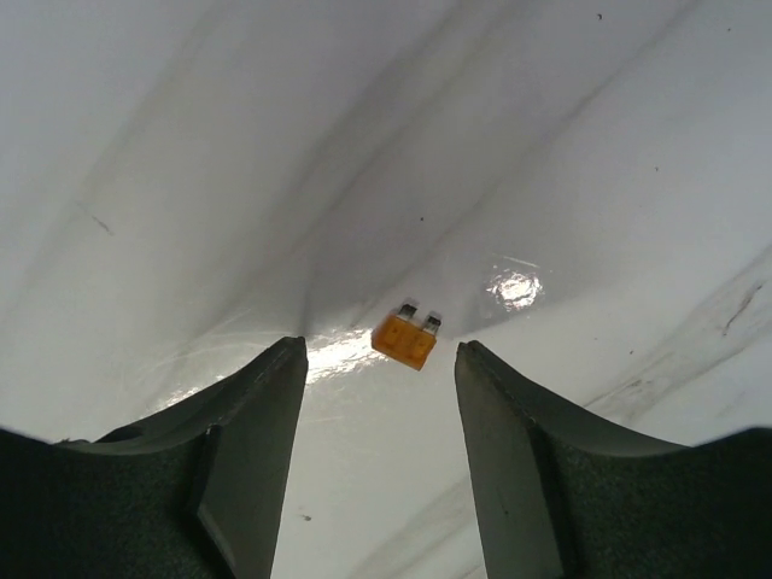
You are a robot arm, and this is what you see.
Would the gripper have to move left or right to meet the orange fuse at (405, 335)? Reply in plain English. In this image, the orange fuse at (405, 335) sits on the gripper's right.
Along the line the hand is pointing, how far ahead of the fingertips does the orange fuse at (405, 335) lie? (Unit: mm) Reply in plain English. Projected onto the approach axis, the distance from the fingertips to the orange fuse at (405, 335) comes to 8 millimeters.
